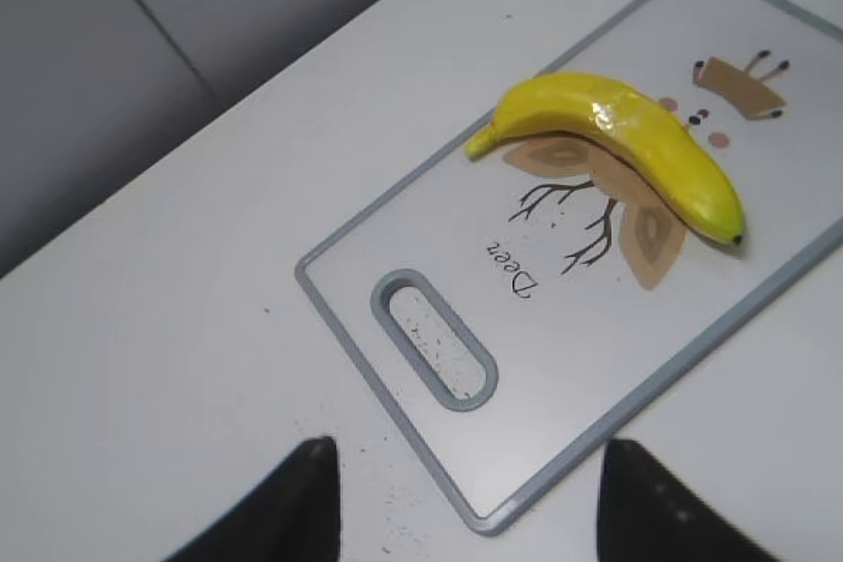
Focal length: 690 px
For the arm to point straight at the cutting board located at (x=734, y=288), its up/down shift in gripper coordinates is 1.9 in down.
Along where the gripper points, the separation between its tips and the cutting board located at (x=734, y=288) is 9.9 in.
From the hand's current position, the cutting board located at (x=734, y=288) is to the right.
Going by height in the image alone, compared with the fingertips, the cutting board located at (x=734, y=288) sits higher.
